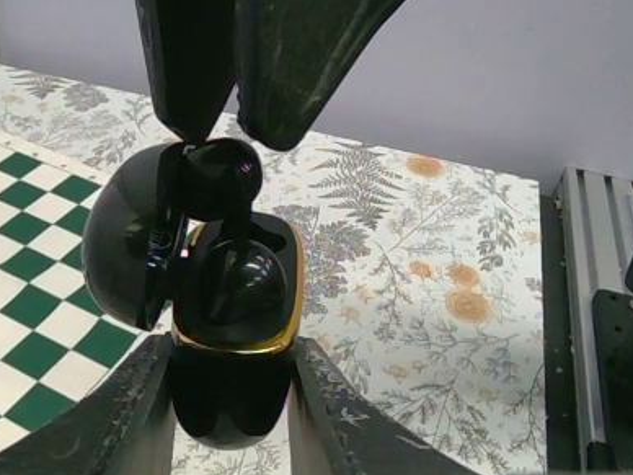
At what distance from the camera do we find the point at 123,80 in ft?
2.84

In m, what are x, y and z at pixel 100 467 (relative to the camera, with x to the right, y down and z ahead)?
(-0.025, 0.026, 0.076)

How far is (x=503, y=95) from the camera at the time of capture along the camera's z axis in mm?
793

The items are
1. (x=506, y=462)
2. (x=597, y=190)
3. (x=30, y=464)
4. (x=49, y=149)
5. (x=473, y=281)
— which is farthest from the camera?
(x=597, y=190)

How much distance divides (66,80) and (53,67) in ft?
0.18

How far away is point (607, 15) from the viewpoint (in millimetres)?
725

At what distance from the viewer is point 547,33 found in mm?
745

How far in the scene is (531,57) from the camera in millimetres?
763

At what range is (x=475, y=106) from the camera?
80.5 centimetres

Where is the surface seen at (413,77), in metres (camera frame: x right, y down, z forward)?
(0.103, -0.175, 0.796)

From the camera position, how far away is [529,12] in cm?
73.6

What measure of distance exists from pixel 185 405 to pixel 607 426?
0.48 metres

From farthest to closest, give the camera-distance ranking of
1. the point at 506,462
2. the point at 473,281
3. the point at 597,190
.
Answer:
the point at 597,190, the point at 473,281, the point at 506,462

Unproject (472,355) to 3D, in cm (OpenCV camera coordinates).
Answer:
(12.3, 9.5, 58.0)

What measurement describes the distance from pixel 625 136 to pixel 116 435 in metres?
0.80

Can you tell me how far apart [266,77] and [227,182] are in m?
0.02

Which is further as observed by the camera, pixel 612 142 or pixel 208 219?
pixel 612 142

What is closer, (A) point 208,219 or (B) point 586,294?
(A) point 208,219

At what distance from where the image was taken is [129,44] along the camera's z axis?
83.9 cm

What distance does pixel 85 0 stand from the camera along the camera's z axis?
32.12 inches

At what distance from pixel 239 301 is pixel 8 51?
88.6 centimetres

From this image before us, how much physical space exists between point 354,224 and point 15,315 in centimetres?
32.6

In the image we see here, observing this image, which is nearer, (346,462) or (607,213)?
(346,462)
